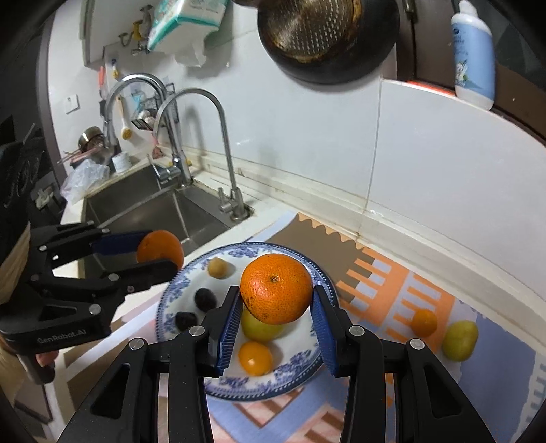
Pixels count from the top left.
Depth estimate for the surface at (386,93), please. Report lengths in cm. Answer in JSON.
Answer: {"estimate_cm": 19.4}
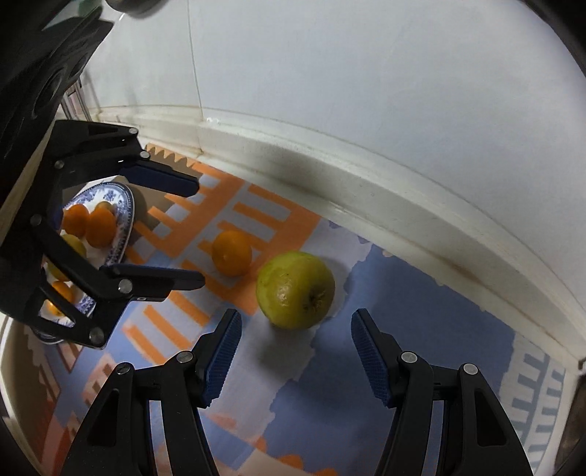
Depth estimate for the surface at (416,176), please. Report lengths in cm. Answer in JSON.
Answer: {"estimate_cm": 16.0}
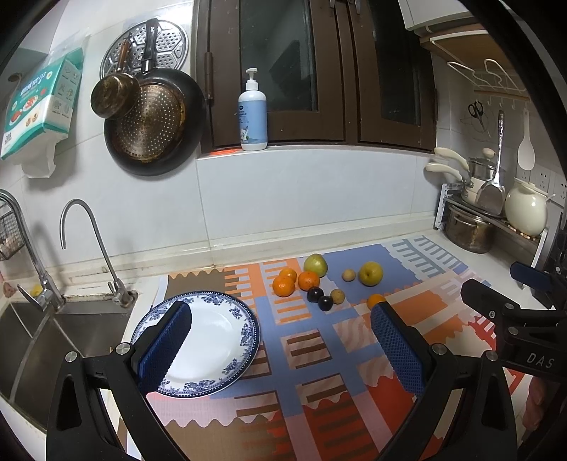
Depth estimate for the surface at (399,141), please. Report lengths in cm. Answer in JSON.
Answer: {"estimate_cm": 54.8}
